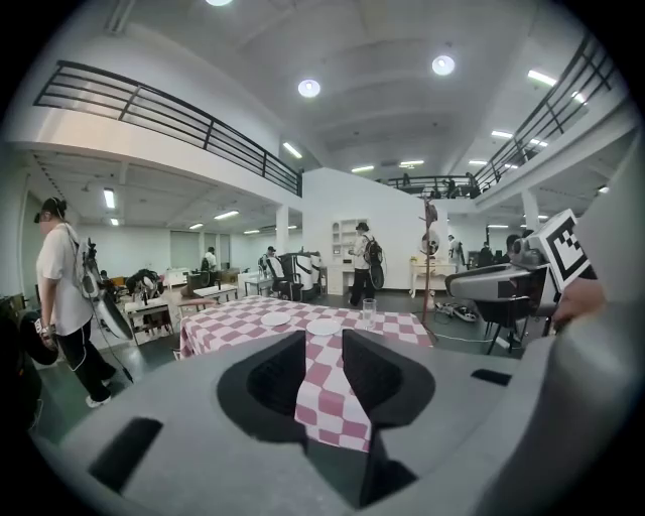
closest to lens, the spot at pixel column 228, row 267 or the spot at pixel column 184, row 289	The spot at pixel column 184, row 289
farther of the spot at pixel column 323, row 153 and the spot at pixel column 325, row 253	The spot at pixel column 323, row 153
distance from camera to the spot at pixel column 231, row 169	7.7 ft
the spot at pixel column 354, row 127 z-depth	15.2 ft
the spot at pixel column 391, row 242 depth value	12.0 ft
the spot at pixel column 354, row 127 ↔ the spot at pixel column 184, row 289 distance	27.4 ft
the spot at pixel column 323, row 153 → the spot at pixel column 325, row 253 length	15.4 ft
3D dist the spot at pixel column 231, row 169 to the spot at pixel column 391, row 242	12.7 ft
